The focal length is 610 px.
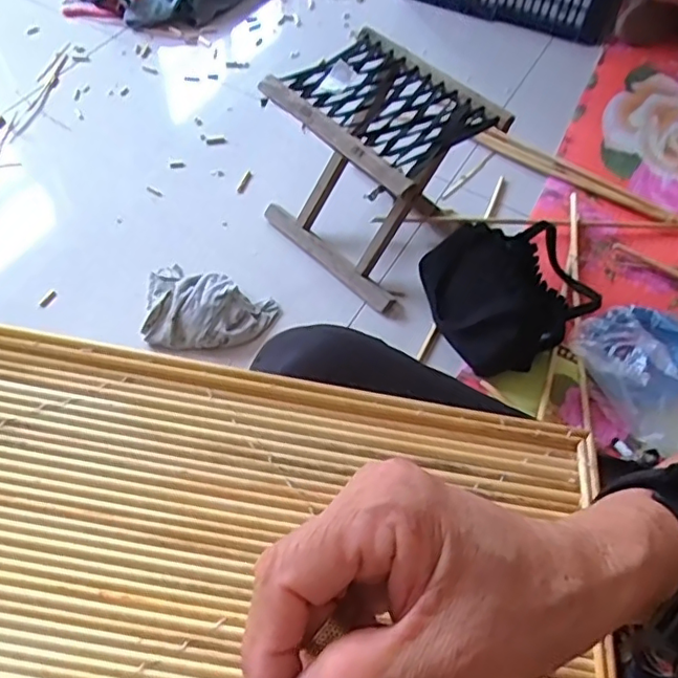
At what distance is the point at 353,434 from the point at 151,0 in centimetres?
123.1

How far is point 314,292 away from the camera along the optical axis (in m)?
0.965

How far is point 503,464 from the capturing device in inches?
13.59

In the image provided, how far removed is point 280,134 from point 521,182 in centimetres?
44.9

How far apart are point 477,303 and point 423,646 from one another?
0.688 metres

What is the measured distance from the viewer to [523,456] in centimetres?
34.9

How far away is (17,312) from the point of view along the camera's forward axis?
0.910m

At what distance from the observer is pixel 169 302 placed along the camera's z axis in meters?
0.874

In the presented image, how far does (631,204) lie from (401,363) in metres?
0.868

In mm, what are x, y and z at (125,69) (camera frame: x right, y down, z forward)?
(-423, -533, 1207)

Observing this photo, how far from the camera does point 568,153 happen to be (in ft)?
3.898

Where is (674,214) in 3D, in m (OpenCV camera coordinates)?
(0.600, -0.223, 1.090)

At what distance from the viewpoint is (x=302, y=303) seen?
953 mm

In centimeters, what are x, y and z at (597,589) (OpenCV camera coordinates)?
(8.6, 8.3, 20.1)

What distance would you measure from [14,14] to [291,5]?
58.5 centimetres

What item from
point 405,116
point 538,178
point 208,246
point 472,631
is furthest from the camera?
point 538,178

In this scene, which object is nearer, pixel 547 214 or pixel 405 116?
pixel 405 116

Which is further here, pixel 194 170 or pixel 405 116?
pixel 194 170

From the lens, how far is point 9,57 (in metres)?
1.206

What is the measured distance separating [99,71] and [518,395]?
39.25 inches

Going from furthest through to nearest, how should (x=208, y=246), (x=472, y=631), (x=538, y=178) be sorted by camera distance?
(x=538, y=178) > (x=208, y=246) > (x=472, y=631)

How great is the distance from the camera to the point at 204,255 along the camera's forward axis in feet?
3.234

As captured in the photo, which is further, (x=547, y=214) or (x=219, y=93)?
(x=219, y=93)
